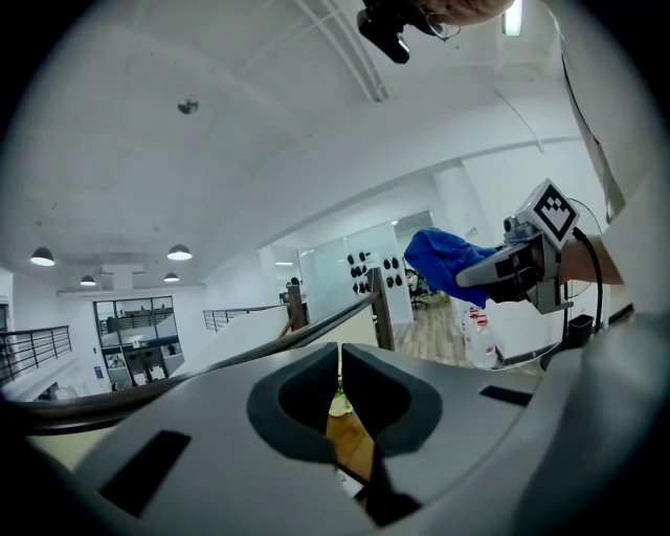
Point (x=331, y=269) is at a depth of 4.062 meters.
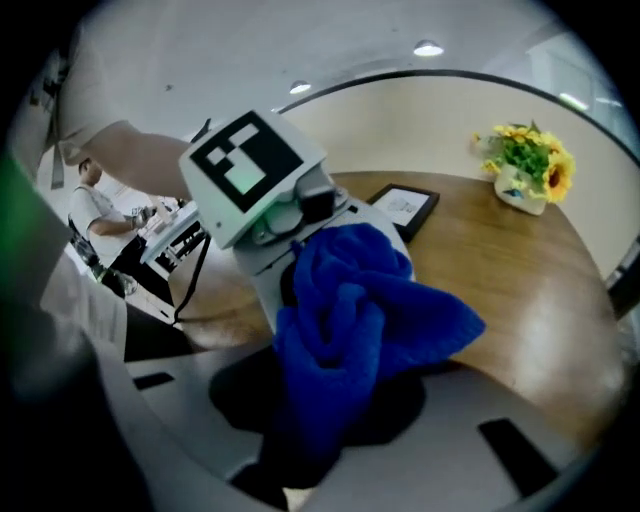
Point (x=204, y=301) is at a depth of 0.230 meters.
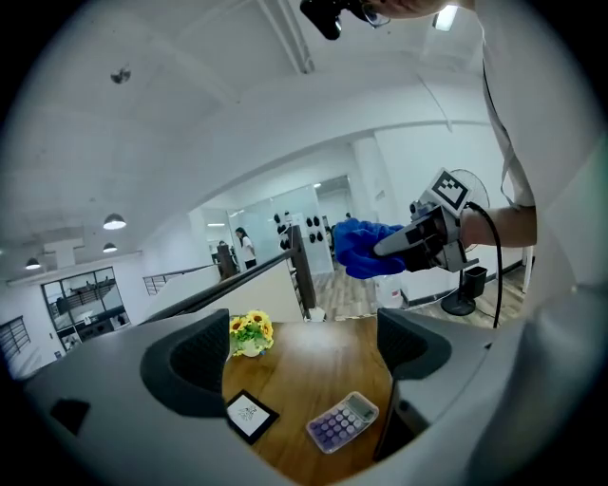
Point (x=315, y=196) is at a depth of 3.487 meters.
